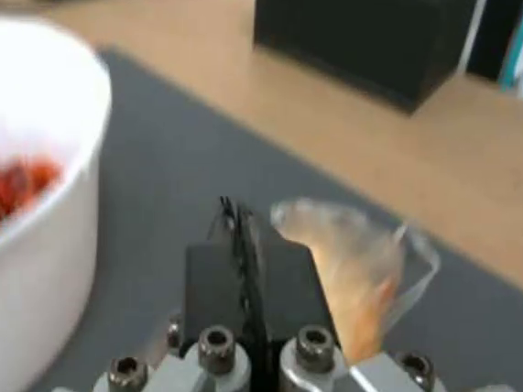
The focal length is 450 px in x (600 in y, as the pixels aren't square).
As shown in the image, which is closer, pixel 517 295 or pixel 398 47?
pixel 517 295

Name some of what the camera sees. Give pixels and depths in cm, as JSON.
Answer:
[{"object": "wrapped ball", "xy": [353, 270], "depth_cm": 22.1}]

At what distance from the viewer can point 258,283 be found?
0.364 ft

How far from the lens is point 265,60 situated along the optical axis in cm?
52.3

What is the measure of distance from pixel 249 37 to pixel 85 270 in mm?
379

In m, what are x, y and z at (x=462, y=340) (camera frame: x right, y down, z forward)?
(0.118, 0.065, 0.278)

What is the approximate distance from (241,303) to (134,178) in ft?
0.857

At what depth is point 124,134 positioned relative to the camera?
39.3 centimetres

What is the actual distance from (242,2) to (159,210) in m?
0.386

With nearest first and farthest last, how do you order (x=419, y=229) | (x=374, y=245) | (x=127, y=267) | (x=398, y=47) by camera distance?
(x=374, y=245) < (x=127, y=267) < (x=419, y=229) < (x=398, y=47)

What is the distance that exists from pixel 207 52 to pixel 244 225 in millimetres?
423

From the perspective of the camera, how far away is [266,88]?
18.82 inches

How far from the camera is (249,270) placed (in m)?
0.118

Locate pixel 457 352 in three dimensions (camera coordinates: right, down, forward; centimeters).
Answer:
(11.2, 6.8, 27.2)

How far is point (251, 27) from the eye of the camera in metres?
0.584

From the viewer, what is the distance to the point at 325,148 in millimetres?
410

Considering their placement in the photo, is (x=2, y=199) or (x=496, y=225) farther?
(x=496, y=225)

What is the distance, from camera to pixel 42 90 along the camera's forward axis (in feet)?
0.973
